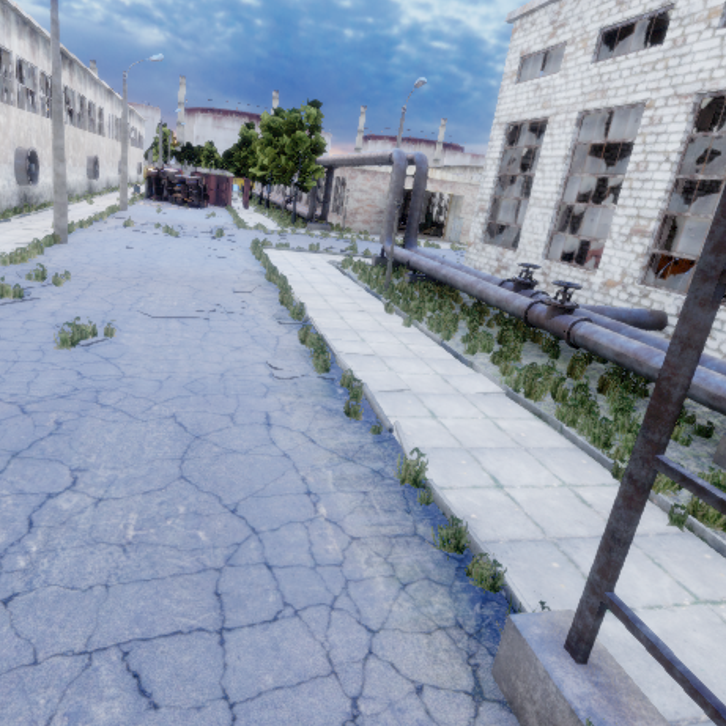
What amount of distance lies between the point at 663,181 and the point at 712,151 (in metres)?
15.6

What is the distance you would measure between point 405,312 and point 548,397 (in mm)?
6102

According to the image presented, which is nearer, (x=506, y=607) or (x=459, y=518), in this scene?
(x=506, y=607)

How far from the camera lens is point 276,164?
119 ft

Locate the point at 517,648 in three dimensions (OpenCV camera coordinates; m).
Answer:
(1.09, 2.06, 3.89)

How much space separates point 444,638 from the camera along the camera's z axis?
4.43 metres

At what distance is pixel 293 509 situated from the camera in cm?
567

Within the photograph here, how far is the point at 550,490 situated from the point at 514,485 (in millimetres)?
481

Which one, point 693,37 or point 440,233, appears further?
point 440,233

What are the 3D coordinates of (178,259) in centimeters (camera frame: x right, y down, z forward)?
(-736, -413, 1915)

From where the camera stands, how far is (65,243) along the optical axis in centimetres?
1884

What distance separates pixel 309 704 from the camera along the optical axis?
3644 millimetres

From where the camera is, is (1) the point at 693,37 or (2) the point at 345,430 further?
(1) the point at 693,37

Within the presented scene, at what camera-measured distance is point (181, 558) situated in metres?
4.67

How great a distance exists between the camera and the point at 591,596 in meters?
3.59

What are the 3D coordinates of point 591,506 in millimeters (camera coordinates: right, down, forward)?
(2862, 1813, 6871)

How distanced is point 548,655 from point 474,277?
43.7 feet

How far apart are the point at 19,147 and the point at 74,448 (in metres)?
27.1

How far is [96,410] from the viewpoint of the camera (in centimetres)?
696

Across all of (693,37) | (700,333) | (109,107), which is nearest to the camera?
(700,333)

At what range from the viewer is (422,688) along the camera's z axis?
3951mm

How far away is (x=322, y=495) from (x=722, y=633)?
397cm

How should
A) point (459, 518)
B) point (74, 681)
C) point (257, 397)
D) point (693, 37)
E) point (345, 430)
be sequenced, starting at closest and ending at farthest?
1. point (74, 681)
2. point (459, 518)
3. point (345, 430)
4. point (257, 397)
5. point (693, 37)
